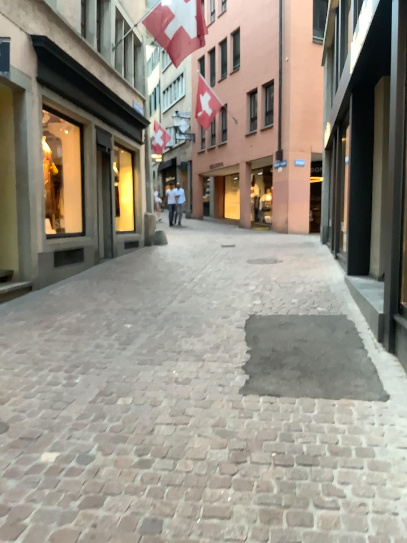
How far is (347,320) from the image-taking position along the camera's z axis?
451 centimetres

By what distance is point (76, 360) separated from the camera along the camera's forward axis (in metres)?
3.63

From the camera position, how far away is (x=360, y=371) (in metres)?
3.25

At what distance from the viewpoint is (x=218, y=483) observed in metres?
2.05

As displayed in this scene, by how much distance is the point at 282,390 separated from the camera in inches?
118

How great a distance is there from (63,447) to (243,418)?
1003 mm

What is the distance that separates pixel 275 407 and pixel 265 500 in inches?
34.1

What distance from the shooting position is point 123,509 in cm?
190

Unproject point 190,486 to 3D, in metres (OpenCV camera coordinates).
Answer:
(-0.05, 0.98, 2.04)

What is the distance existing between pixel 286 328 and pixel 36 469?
8.89 feet

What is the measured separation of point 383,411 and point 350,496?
85 centimetres

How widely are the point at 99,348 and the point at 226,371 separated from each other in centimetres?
121

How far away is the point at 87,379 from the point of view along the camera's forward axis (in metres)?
3.26

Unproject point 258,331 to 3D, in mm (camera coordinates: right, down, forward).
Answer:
(530, 619, 4324)

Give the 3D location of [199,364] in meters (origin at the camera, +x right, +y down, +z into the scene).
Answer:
(-0.03, 0.76, 3.49)

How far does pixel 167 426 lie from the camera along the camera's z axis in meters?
2.58

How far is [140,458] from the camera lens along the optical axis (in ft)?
7.43
